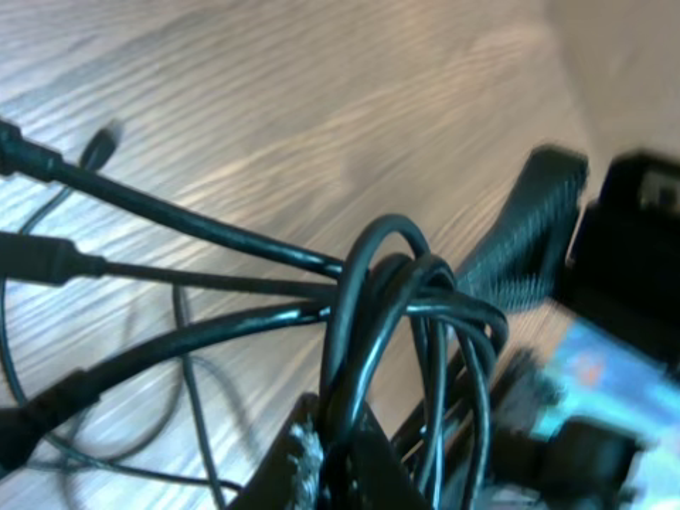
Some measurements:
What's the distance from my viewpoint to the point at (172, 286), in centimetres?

33.3 cm

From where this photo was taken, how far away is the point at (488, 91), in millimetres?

609 mm

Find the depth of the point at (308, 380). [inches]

15.6 in

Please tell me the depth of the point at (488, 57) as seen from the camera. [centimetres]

61.7 cm

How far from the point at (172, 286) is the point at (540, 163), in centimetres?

26.2 cm

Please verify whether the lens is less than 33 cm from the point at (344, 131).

no

